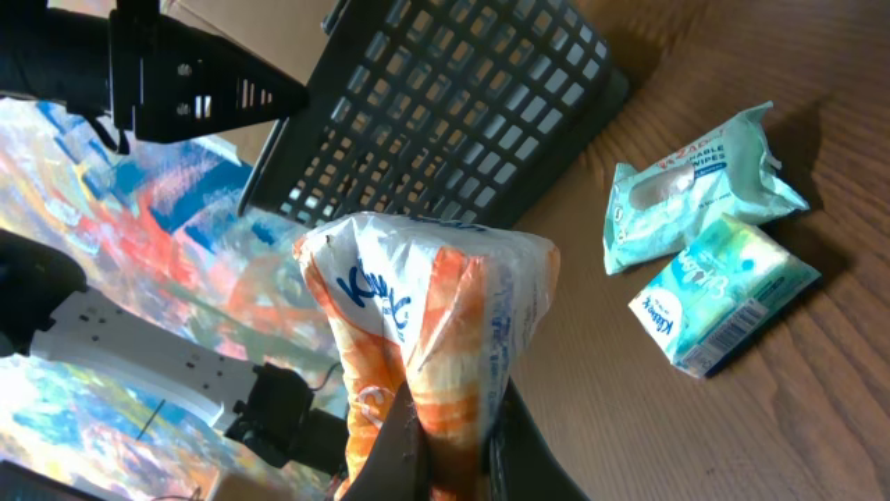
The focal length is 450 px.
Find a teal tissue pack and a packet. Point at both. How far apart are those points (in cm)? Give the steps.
Teal tissue pack: pixel (730, 280), depth ≈ 21.6 cm
Packet: pixel (715, 180), depth ≈ 25.0 cm
Offset across the image ≈ 5.5 cm
Depth offset = 25.0 − 21.6 = 3.4 cm
Total distance = √(offset across the image² + depth offset²) = √(5.5² + 3.4²) = 6.5 cm
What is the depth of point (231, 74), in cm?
26.3
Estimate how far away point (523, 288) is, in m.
0.076
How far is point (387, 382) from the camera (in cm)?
10.0
